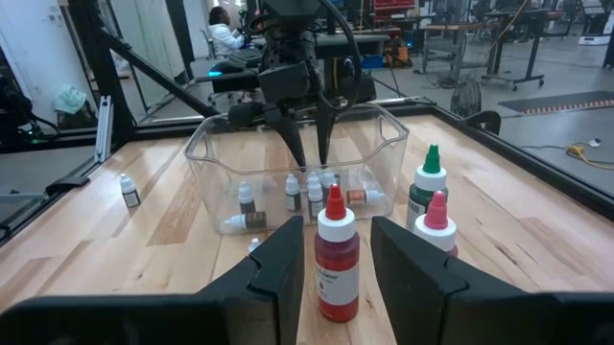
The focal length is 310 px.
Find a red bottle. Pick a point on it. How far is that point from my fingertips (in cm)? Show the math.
Where the fingertips would meet: pixel (337, 226), depth ≈ 10.9 cm
Red bottle: pixel (337, 259), depth ≈ 22.6 cm
Ahead = object depth - fingertip depth = 22.6 - 10.9 = 11.7 cm
Right of the fingertips ≈ 1.1 cm
Down from the fingertips ≈ 4.4 cm
Distance = sqrt(ahead^2 + right^2 + down^2) = sqrt(11.7^2 + 1.1^2 + 4.4^2) = 12.5 cm
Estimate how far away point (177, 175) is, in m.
0.532
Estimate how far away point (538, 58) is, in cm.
371.5
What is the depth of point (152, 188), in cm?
49.0
